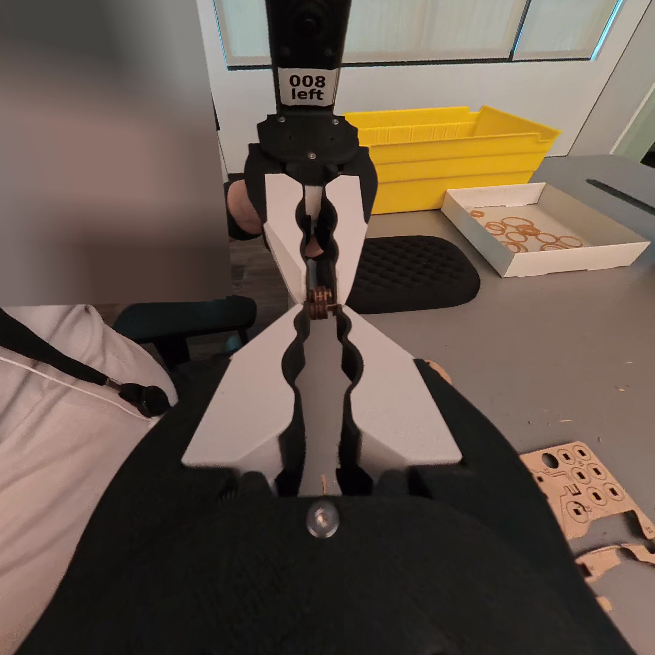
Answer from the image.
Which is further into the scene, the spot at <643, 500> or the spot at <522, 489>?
the spot at <643, 500>
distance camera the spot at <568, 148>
~106.0 inches
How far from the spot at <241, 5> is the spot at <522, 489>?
~114.7 inches
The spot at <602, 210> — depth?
~17.5 inches
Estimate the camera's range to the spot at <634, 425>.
~8.2 inches
